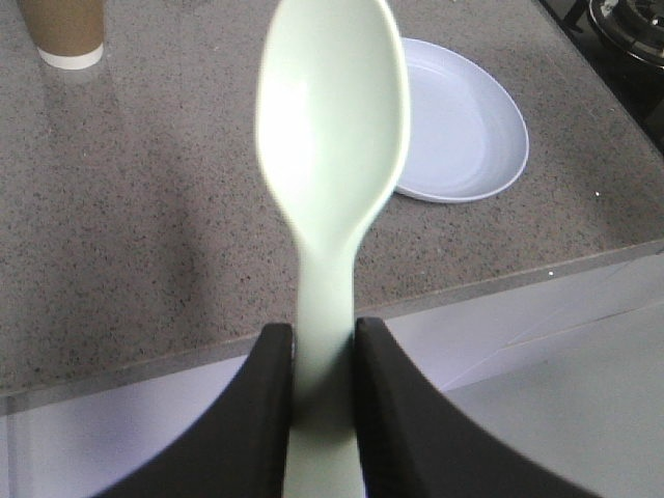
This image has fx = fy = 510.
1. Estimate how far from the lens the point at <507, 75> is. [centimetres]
About 63.6cm from the camera.
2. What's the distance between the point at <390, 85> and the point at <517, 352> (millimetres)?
Somewhere around 965mm.
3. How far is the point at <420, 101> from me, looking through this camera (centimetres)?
Close to 55.6cm.
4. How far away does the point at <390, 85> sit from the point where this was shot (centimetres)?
The depth is 12.3cm.
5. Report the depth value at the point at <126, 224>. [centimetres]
Roughly 40.7cm from the viewpoint.
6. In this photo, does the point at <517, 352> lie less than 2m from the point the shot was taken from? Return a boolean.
True
